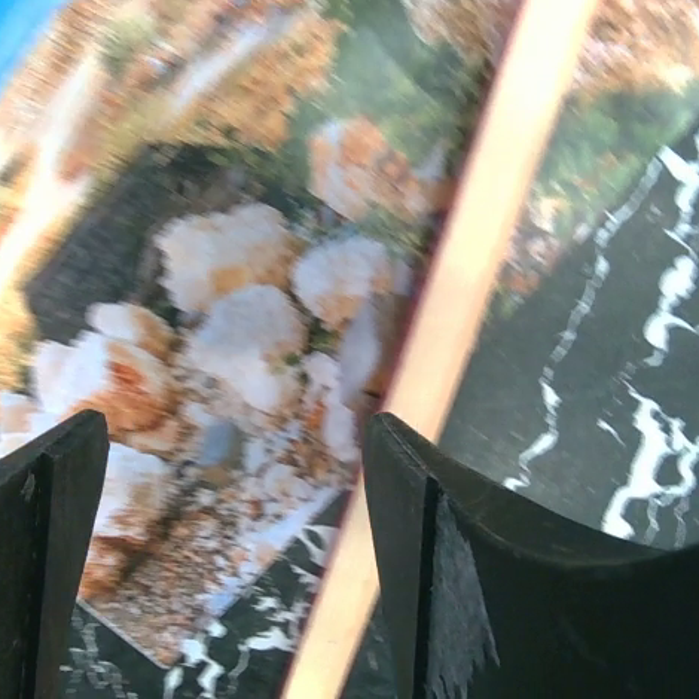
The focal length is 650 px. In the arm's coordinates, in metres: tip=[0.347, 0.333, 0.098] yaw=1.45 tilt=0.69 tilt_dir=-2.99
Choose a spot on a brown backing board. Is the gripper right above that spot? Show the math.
Brown backing board: at (533, 78)
Going straight down, the gripper lands at: (285, 355)
Error right in the image: about 0.072 m
Error up in the image: about 0.085 m
Image right, in the arm's axes = (cos(yaw), sin(yaw)) = (cos(1.45), sin(1.45)) = (0.121, 0.993)
Image up, in the arm's axes = (-sin(yaw), cos(yaw)) = (-0.993, 0.121)
Move = error right * image right + error up * image up = 0.072 * (0.121, 0.993) + 0.085 * (-0.993, 0.121) = (-0.076, 0.082) m
Goal = tip + move = (0.347, 0.333) + (-0.076, 0.082) = (0.271, 0.415) m
Distance to move = sqrt((-0.076)^2 + 0.082^2) = 0.112 m
Lined up (within 0.02 m)? 0.112 >= 0.02, so no
